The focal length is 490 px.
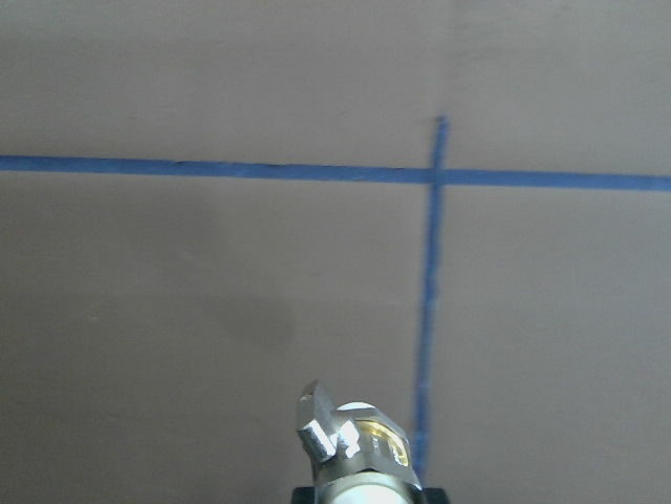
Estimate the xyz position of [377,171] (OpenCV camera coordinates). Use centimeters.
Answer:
(2.7, -5.3, 31.2)

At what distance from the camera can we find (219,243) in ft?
1.023

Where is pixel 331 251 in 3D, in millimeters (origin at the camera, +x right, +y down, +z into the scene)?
(-3, -2, 312)

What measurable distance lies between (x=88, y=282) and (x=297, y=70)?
19.0cm

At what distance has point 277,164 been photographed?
1.025ft

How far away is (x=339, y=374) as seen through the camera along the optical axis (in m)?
0.311

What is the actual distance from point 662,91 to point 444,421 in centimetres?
25.4

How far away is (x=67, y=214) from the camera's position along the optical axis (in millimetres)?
312

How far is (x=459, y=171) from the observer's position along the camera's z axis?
31.3cm

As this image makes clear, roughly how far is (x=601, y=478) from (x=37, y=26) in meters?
0.465

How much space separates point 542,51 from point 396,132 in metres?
0.107

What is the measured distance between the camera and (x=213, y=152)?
0.312 m

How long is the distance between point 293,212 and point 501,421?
0.618 feet

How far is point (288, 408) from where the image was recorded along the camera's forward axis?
0.310 meters

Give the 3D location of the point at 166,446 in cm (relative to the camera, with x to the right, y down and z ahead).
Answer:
(-10.8, 12.2, 31.1)

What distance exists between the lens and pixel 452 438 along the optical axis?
0.311m

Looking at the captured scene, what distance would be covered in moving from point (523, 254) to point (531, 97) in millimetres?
101

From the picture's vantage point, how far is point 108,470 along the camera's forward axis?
0.310m
